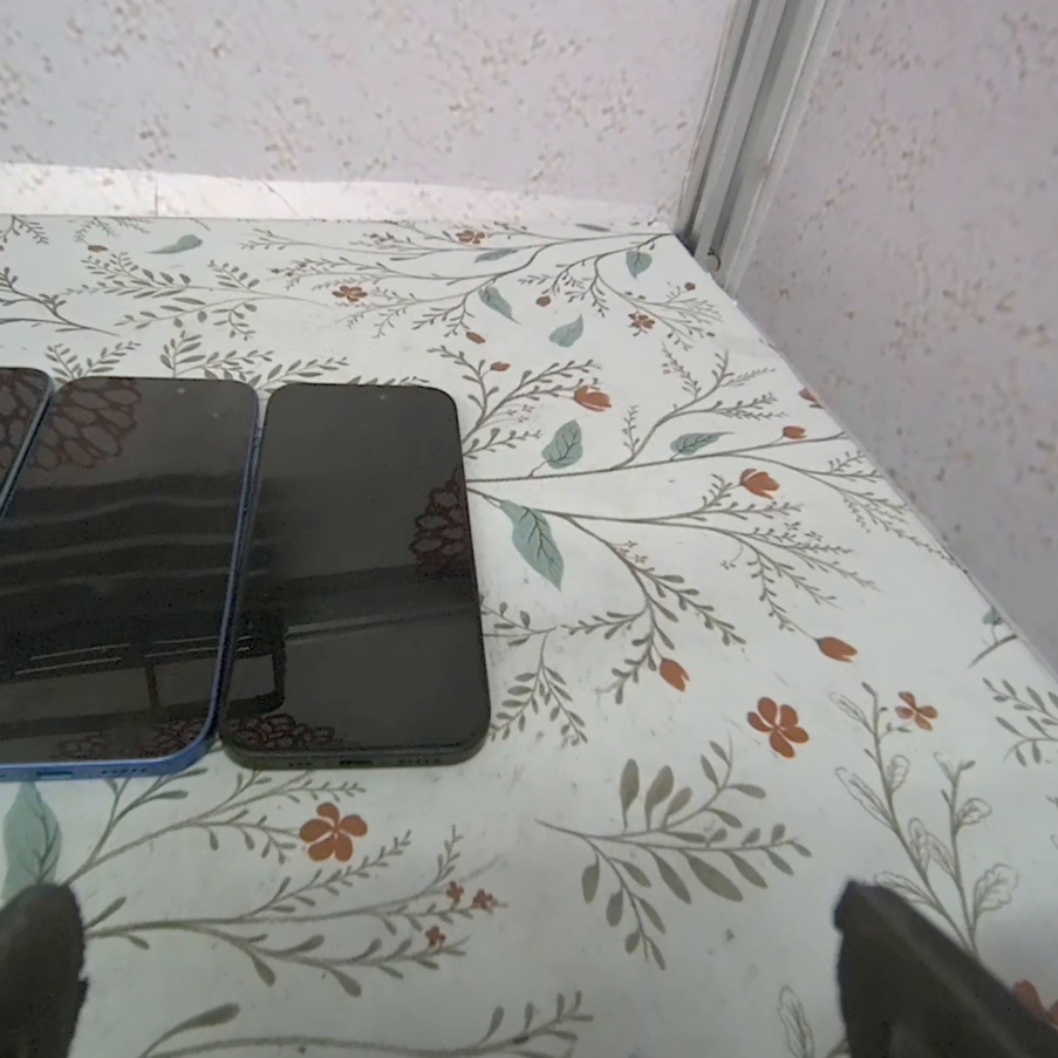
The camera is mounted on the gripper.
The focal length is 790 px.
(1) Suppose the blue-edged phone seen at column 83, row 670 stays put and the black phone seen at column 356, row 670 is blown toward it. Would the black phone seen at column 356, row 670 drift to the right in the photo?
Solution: no
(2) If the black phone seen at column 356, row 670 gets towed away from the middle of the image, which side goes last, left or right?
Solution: right
